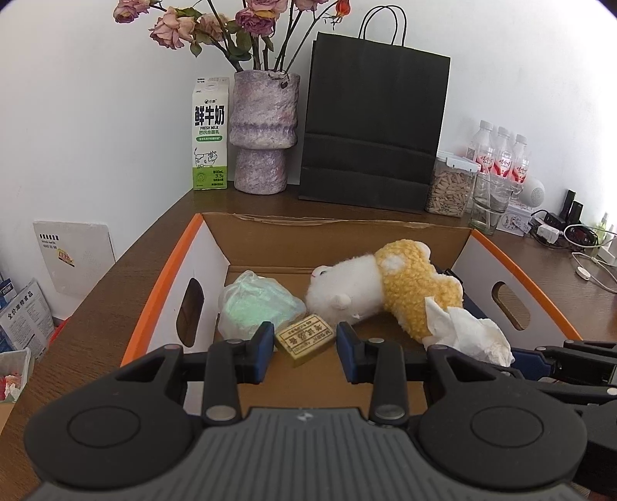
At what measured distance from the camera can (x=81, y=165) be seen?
2.021ft

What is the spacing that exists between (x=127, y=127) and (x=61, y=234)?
0.49 meters

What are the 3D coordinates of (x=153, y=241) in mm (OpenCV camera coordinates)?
(-215, -23, 366)

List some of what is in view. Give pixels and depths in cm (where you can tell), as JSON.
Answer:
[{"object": "open cardboard box", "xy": [216, 247], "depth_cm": 29.6}, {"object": "black paper bag", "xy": [374, 123], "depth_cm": 47.6}, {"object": "plastic bag", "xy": [255, 305], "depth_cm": 20.0}, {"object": "milk carton", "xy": [210, 135], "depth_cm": 50.3}, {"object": "small olive-yellow block", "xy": [305, 339]}]

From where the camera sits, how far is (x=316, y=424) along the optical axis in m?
0.06

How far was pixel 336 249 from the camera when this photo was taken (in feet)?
1.04

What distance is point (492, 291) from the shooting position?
277 mm

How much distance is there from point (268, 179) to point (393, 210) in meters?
0.25

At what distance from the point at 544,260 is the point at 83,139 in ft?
3.84

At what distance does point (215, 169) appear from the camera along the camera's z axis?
0.54m

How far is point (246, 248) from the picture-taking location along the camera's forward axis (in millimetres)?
307

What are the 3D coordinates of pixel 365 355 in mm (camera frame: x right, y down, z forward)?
(22, 36, 101)

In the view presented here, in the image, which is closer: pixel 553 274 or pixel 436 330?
pixel 436 330

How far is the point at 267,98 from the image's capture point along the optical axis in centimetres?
44.4

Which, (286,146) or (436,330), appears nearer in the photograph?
(436,330)

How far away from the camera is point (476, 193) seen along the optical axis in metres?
0.52

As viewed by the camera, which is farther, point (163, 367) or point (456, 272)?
point (456, 272)

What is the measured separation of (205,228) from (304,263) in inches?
4.51
